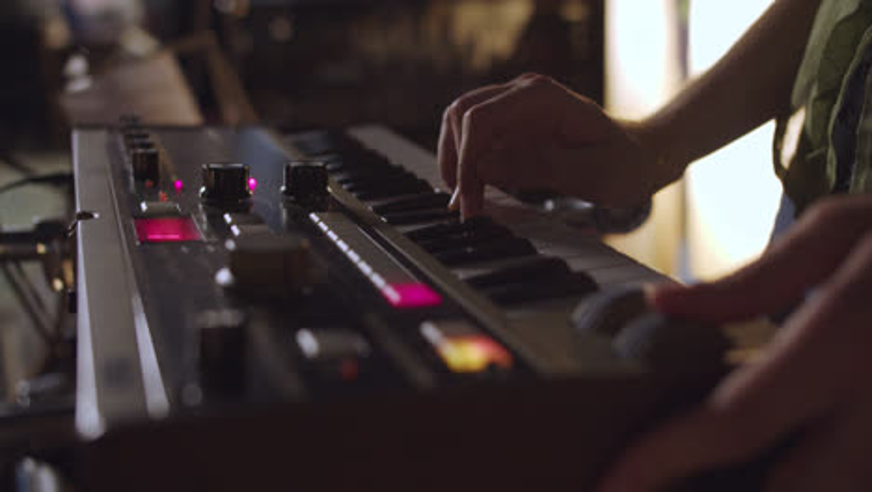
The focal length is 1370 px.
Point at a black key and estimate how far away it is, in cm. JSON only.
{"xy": [543, 289], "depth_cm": 82.1}
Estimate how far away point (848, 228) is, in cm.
69.9
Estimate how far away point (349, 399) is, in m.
0.635
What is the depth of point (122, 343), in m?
0.728
